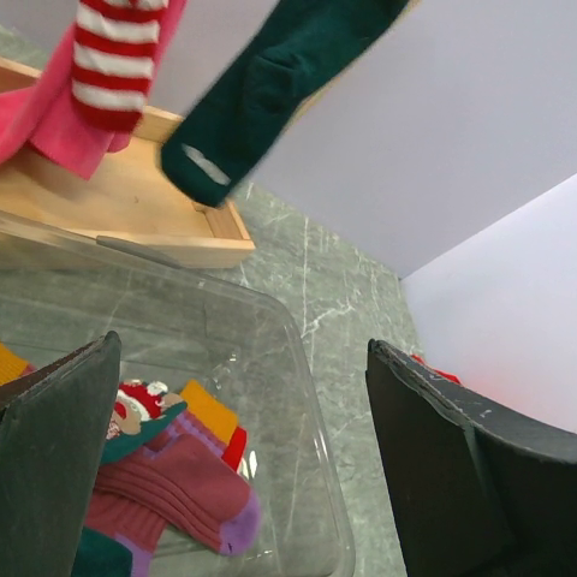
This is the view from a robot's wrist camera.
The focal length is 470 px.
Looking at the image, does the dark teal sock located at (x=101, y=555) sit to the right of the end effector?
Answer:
No
